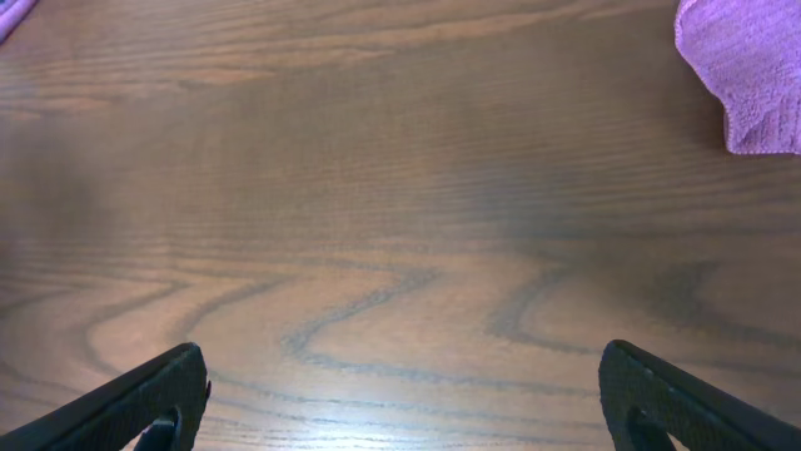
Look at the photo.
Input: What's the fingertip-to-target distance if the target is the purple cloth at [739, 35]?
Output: About 29.5 cm.
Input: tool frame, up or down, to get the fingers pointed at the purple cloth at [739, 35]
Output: Up.
